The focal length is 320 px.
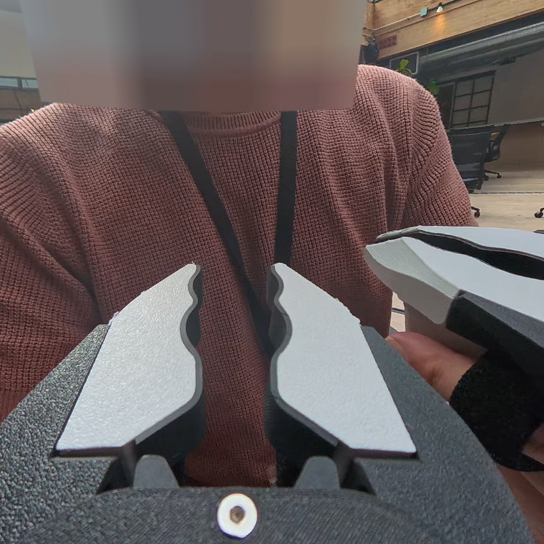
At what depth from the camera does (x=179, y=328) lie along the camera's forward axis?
0.288 ft

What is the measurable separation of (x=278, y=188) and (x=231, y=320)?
0.134m

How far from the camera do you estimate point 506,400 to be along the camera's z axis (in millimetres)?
106

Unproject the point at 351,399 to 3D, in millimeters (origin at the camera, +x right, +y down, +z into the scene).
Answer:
(17, 29, 73)

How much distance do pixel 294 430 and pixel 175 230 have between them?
0.244 meters

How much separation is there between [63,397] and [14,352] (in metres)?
0.211

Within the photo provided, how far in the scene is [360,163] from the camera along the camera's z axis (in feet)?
1.091

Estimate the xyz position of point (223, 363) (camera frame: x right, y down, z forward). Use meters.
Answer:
(-0.050, 0.089, 0.302)

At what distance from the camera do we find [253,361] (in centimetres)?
31.9

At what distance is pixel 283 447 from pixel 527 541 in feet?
0.140

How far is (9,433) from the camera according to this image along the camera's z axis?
0.056 meters

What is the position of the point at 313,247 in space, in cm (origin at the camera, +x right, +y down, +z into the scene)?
(3.7, -2.3, 32.3)

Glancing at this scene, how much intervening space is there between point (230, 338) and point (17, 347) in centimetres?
17.2

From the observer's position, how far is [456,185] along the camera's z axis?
0.362 m

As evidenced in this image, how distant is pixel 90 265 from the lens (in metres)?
0.251

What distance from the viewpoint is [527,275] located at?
12.6 centimetres

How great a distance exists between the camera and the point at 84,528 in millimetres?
42
